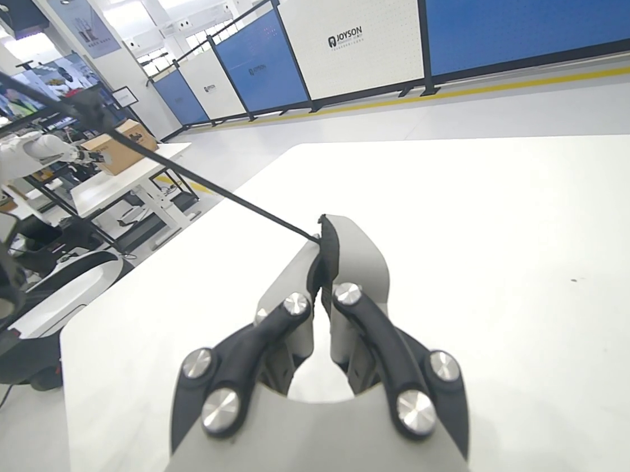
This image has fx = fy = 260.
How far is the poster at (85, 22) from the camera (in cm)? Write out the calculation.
True size ≈ 45.9 cm
Edge pixels: (72, 33), (97, 14)
Size in pixels = √((97 - 72)² + (33 - 14)²) = 31 px
Depth = focal length × true size / size in pixels = 260 × 45.9 / 31 = 385.0 cm
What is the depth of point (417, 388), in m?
0.062
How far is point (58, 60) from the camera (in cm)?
347.1
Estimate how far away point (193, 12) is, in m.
4.463
